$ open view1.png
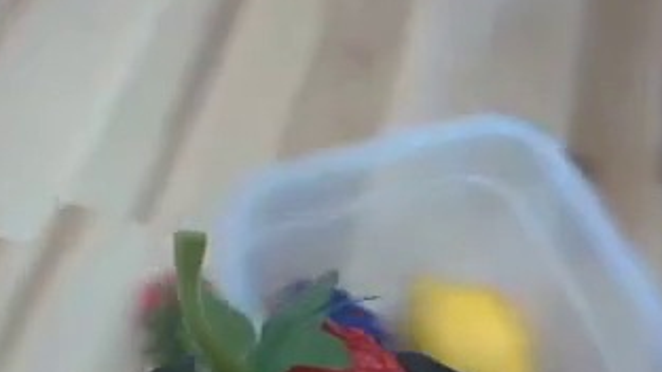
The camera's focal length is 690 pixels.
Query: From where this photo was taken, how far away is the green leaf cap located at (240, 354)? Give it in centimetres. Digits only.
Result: 9.7
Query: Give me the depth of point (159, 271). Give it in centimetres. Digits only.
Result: 29.9
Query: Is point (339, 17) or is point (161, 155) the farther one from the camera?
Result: point (339, 17)
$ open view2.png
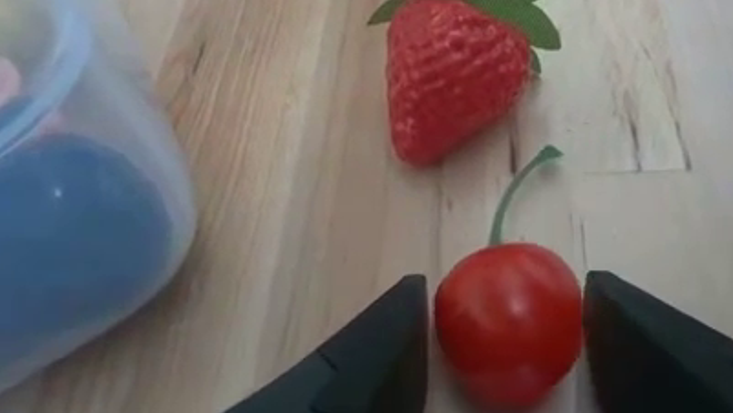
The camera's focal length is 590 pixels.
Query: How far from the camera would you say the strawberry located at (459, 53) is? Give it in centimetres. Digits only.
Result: 11.4
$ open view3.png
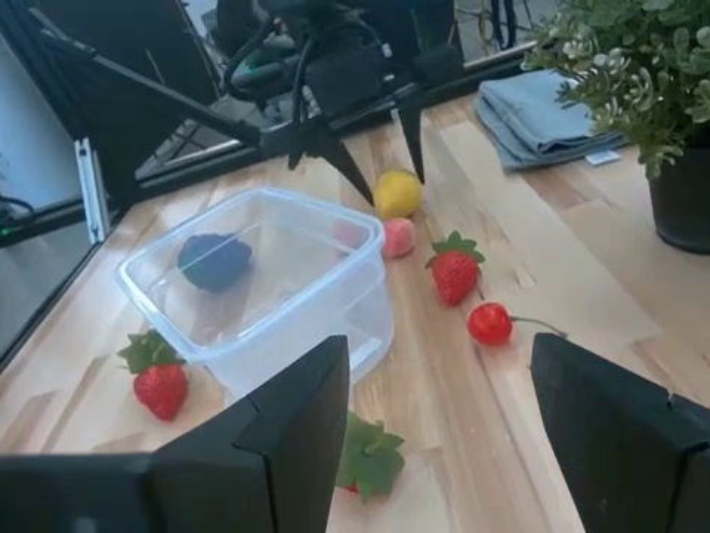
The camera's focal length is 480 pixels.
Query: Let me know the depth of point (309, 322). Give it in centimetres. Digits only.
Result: 23.6
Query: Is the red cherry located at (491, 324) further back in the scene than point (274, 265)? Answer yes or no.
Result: No
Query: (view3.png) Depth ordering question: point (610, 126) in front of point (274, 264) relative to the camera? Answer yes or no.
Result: Yes
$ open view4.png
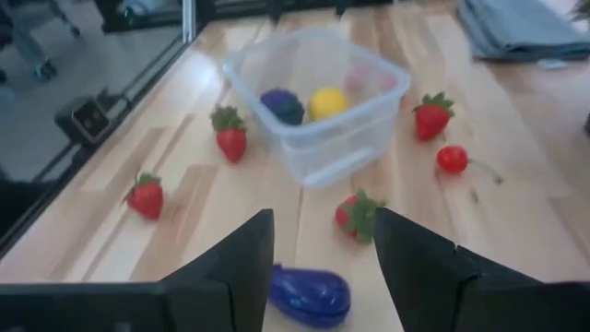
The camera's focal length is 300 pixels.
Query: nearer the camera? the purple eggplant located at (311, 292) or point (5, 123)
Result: purple eggplant located at (311, 292)
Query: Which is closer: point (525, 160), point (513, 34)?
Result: point (525, 160)
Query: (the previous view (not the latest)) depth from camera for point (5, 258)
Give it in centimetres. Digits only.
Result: 71.6
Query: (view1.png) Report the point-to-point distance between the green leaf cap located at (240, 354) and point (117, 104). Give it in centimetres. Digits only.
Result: 27.9
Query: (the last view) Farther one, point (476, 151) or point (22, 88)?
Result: point (22, 88)
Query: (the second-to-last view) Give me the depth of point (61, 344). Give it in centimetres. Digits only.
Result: 45.0
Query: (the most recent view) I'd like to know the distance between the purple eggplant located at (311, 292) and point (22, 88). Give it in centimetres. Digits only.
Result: 365.5
